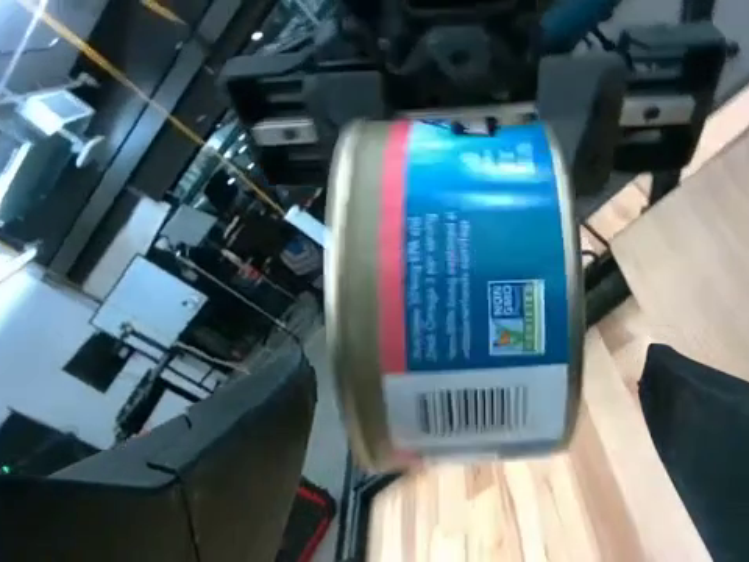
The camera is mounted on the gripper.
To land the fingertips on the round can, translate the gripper 0.01 metres to the left, 0.02 metres up and 0.01 metres back.
